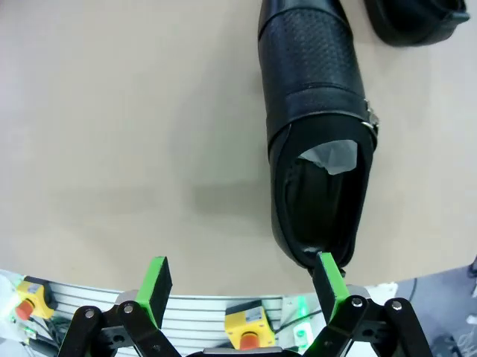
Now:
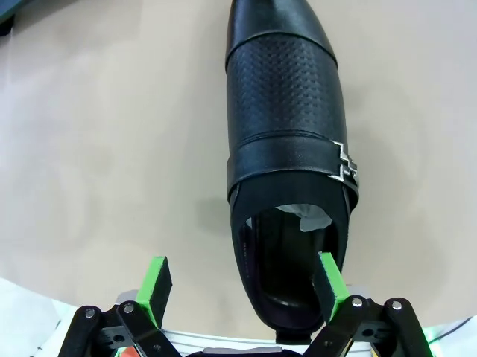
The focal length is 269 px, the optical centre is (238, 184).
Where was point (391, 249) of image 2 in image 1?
[144, 204]
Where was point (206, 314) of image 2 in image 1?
[36, 258]
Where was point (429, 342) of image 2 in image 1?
[299, 320]
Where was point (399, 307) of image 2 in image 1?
on the gripper
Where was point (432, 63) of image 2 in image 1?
[166, 24]
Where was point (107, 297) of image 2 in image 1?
out of view
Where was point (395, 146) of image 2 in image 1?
[126, 108]
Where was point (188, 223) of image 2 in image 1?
[10, 182]
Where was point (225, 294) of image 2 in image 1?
[40, 240]
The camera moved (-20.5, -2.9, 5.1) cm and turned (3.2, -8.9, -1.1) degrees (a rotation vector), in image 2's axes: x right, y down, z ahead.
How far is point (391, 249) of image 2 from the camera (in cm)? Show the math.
In image 1: (144, 204)
Lens distortion: too large to triangulate
Estimated depth: about 22.9 cm
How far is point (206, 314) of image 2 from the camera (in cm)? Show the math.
In image 1: (36, 258)
Lens distortion: too large to triangulate
Estimated depth: about 28.0 cm
